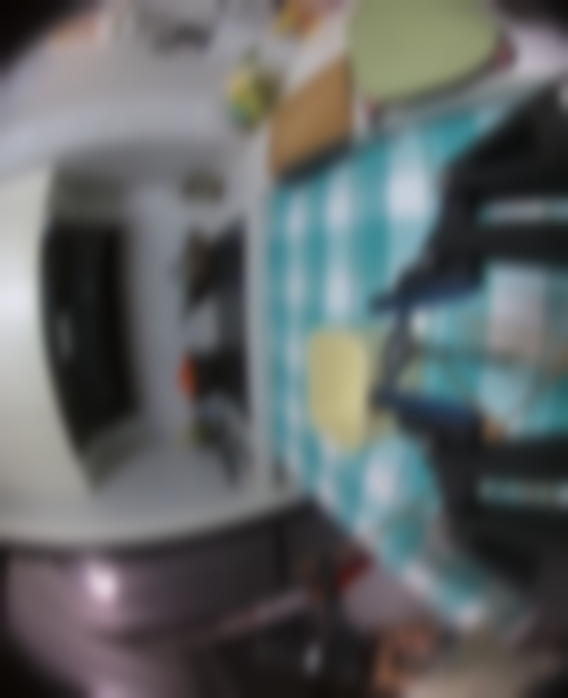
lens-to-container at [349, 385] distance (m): 0.460
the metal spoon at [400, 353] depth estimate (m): 0.104
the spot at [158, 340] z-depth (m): 1.135
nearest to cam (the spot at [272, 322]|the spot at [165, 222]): spot at [272, 322]
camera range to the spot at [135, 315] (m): 1.053
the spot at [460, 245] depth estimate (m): 0.058
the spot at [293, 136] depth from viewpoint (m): 0.430
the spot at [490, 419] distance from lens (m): 0.274
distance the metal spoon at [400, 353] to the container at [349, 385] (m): 0.363
